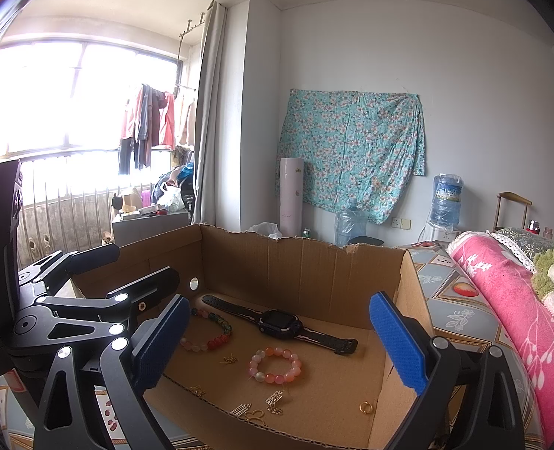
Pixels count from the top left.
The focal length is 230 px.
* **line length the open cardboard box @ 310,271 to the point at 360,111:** 2.33 m
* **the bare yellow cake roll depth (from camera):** not in this picture
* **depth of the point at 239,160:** 2.05 m
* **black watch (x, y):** 278,322
